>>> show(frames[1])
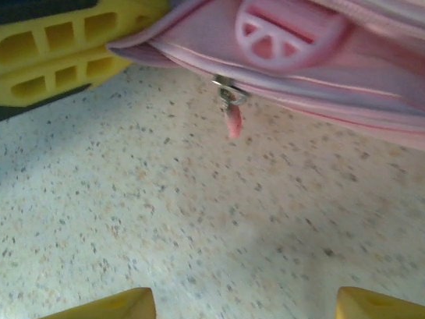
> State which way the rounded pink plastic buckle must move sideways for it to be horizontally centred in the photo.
left
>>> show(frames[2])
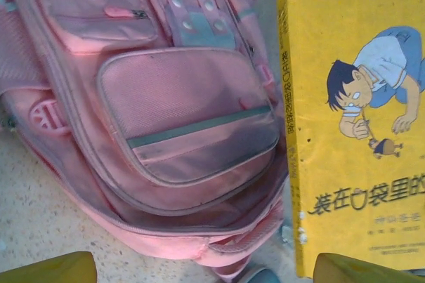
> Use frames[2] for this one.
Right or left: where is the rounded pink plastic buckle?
left
